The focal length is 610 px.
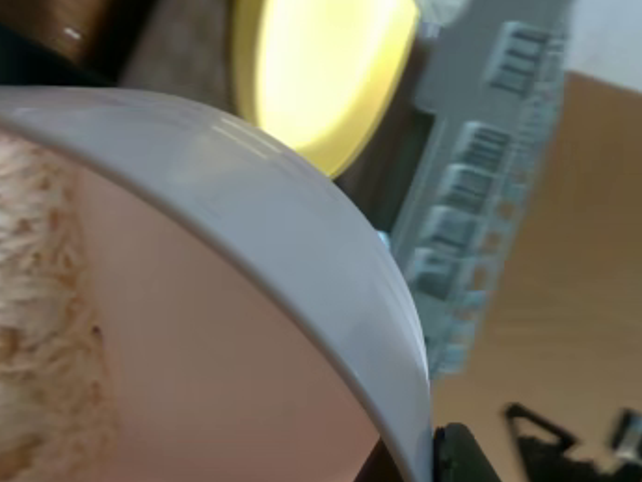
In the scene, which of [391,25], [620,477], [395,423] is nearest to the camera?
[395,423]

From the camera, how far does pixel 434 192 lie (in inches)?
20.69

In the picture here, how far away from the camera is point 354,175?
1.530 feet

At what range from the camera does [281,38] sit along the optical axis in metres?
0.296

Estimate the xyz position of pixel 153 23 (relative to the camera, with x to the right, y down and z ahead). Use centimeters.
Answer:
(-5.7, -7.6, 22.2)

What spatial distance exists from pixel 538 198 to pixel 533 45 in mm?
608

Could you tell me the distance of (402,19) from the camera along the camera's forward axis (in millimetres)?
386

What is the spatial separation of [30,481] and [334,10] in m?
0.270

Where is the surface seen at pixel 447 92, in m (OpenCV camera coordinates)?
(0.113, -0.132, 0.525)

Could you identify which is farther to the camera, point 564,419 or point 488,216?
point 564,419

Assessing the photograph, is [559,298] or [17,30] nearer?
[17,30]

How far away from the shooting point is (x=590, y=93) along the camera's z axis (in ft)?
3.441

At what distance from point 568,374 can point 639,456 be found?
58.1 cm

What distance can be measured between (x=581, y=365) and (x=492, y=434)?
0.205 m

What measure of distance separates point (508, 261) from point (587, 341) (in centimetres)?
20.0

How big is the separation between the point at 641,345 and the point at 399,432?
108.2 centimetres

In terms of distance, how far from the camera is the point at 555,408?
40.39 inches

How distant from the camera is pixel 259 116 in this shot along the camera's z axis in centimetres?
28.9

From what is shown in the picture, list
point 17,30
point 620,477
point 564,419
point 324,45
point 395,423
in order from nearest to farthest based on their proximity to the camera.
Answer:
point 395,423 < point 17,30 < point 324,45 < point 620,477 < point 564,419

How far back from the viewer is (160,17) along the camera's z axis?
0.224 meters

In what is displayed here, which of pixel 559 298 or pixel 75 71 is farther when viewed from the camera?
pixel 559 298

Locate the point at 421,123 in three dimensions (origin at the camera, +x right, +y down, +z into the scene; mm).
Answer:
(90, -105, 532)

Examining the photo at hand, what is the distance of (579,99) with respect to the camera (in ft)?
3.463
